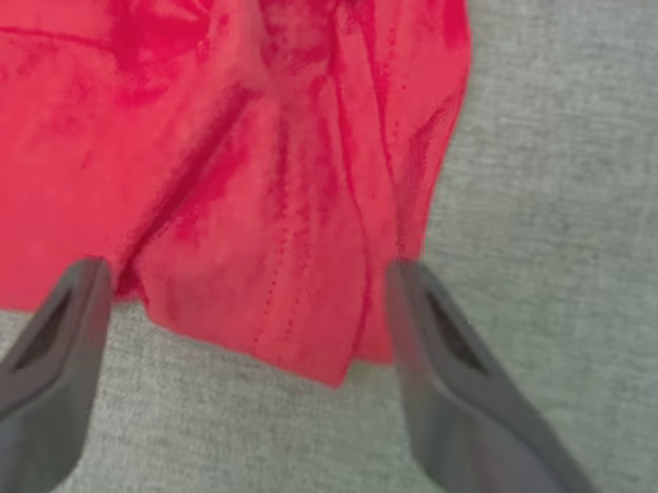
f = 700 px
**Question:** Depth reading at the point at [145, 327]?
**Answer:** Approximately 0.145m.

**Question:** Depth reading at the point at [382, 366]?
**Answer:** Approximately 0.143m.

**Question:** Depth reading at the hem @ [271, 161]?
**Answer:** Approximately 0.129m.

**Question:** Depth reading at the point at [345, 464]?
**Answer:** Approximately 0.143m.

